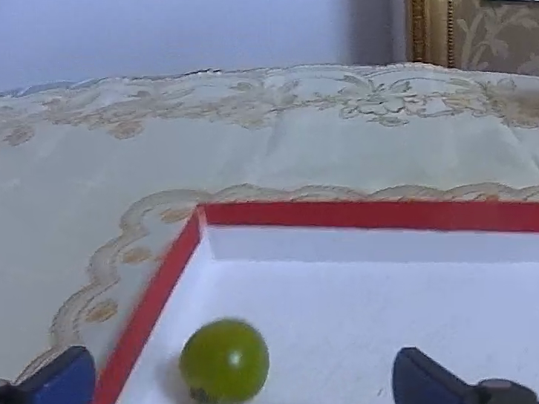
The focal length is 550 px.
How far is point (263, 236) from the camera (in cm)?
29.2
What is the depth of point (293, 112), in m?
0.497
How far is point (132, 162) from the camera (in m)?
0.445
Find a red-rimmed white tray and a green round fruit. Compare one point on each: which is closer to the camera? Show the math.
Red-rimmed white tray: at (446, 214), depth ≈ 26.9 cm
Green round fruit: at (223, 363), depth ≈ 20.0 cm
Depths: 20.0 < 26.9
Closer to the camera: green round fruit
